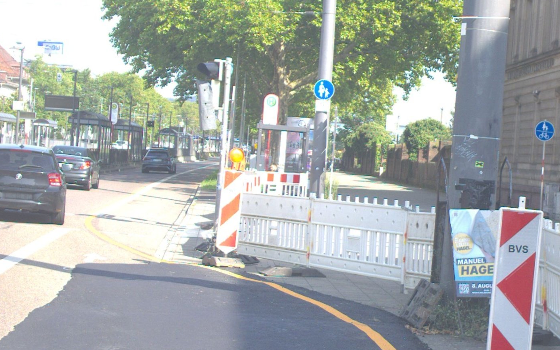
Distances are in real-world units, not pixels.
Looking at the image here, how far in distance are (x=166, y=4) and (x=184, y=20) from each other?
41.2 inches

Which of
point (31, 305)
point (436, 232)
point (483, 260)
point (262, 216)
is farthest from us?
point (262, 216)

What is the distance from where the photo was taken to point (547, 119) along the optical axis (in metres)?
41.0

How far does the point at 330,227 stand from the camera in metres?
18.1

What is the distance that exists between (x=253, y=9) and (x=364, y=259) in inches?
1465

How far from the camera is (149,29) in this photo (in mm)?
58846

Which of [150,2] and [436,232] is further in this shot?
[150,2]

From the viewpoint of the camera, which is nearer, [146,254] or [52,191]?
[146,254]

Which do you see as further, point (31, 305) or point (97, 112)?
point (97, 112)

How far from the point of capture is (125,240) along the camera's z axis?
22712 mm

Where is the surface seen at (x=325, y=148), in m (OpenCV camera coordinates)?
(1.34, -0.77, 40.08)

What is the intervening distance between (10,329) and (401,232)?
6.33 meters

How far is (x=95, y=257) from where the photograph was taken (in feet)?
63.3

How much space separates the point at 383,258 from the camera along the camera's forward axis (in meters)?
17.1

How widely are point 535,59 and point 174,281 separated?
1388 inches

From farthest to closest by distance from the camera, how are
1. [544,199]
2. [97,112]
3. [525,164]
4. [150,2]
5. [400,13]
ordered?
[97,112] → [400,13] → [150,2] → [525,164] → [544,199]

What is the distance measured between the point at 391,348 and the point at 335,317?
75.5 inches

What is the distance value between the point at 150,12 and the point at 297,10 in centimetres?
607

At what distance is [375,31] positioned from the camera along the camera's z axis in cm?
6186

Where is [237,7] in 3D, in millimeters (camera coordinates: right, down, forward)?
(-1645, -6467, 53811)

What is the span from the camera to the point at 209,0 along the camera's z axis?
182 feet

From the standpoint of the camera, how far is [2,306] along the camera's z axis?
1356cm

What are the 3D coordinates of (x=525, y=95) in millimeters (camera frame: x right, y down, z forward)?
(9254, -2996, 51689)
